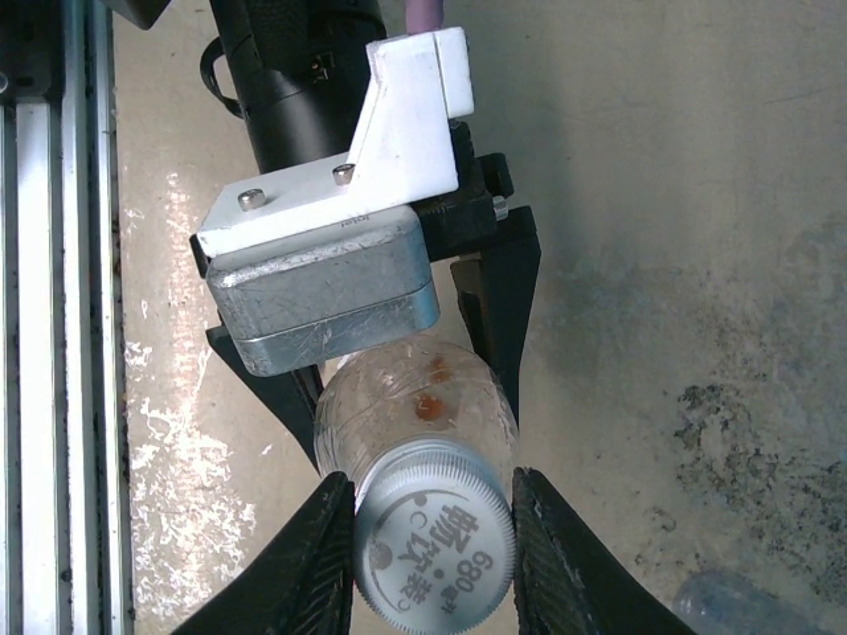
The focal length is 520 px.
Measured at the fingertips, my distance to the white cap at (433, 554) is 1 centimeter.
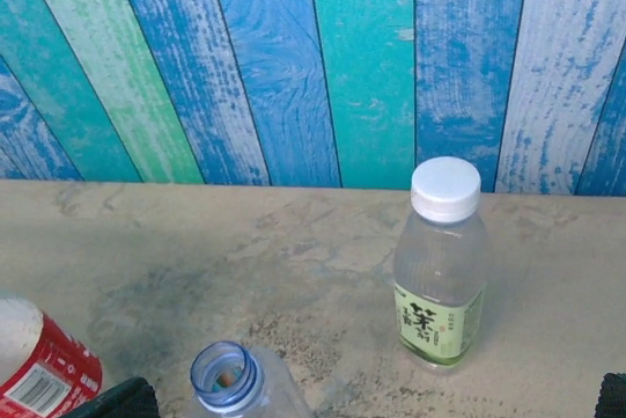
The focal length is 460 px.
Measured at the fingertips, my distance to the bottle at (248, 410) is 15 centimeters.
